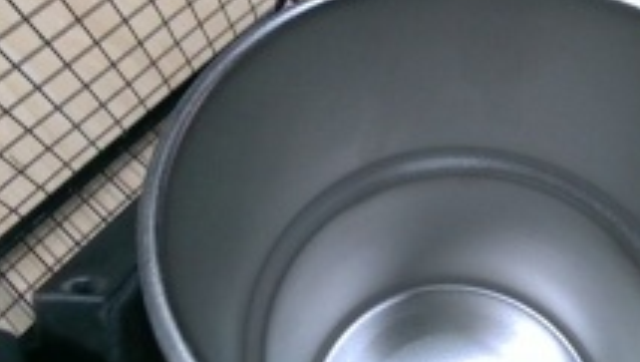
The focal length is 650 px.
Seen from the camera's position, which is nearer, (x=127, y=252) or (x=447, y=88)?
(x=127, y=252)

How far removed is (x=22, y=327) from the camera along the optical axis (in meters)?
0.261

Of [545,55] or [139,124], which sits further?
[139,124]

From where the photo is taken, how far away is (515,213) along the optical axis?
10.4cm

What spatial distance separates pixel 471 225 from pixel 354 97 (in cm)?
3.2

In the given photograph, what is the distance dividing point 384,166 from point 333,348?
0.107 ft

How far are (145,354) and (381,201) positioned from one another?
0.150 ft

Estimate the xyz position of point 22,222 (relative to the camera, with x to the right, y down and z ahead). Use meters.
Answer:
(-0.117, 0.016, 0.278)

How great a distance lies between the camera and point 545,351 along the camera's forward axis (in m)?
0.105

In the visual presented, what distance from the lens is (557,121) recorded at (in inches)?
3.65

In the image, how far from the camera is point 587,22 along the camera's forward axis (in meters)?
0.082

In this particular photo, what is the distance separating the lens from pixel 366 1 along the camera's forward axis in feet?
0.280

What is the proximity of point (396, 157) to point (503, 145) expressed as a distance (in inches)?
0.67

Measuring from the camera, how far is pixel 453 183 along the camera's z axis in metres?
0.105

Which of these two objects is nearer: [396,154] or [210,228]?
[210,228]

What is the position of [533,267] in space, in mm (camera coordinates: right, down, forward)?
(36, 15, 107)

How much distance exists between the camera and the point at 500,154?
0.100 meters
